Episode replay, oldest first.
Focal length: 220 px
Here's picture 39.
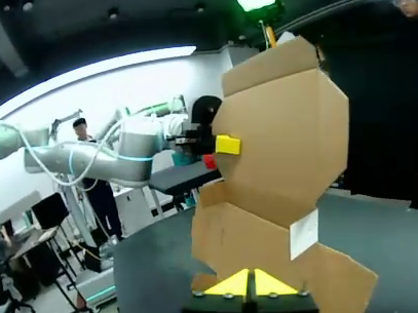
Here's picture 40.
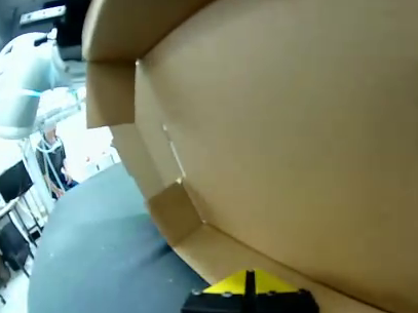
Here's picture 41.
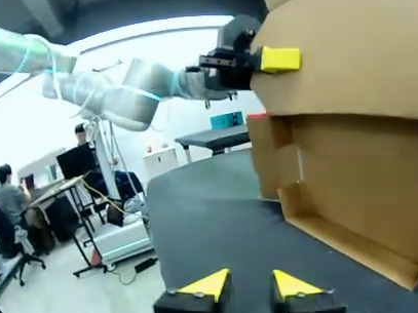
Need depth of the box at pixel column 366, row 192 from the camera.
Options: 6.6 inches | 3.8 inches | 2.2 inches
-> 6.6 inches
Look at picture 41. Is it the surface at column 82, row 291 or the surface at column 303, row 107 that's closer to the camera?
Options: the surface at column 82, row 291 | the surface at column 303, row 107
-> the surface at column 303, row 107
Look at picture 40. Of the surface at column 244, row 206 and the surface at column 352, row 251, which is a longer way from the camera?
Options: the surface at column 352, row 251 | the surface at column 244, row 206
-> the surface at column 244, row 206
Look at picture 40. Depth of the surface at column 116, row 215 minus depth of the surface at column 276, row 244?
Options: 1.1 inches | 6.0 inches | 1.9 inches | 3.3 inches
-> 6.0 inches
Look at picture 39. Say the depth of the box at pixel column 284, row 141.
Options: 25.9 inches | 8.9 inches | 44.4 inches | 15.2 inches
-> 8.9 inches
